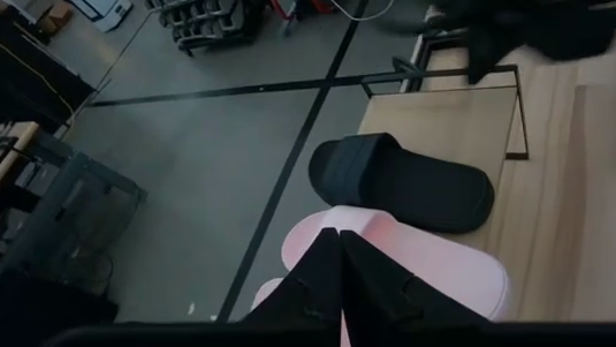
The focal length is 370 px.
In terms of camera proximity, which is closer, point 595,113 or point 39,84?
point 595,113

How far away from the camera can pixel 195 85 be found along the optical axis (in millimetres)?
3137

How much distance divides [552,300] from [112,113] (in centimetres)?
408.7

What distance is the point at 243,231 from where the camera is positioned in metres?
1.970

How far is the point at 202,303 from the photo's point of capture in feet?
6.034

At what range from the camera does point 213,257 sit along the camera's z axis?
197.2cm

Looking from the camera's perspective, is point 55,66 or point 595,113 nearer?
point 595,113

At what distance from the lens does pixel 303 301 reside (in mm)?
63

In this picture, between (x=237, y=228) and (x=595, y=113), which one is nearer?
(x=595, y=113)

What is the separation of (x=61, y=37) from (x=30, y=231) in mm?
4173

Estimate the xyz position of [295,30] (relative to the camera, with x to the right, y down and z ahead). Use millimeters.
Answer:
(-95, -1059, 2797)

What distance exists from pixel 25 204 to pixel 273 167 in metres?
1.793

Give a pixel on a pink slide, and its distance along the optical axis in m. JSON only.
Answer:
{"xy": [441, 274], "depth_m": 0.349}

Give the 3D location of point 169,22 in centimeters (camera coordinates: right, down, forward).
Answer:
(-121.2, -132.0, 327.8)

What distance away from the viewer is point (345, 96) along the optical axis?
213.4 centimetres

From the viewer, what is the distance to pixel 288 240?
18.20 inches

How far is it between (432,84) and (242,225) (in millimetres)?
1477

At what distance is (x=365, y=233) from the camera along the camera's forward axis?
38.7cm
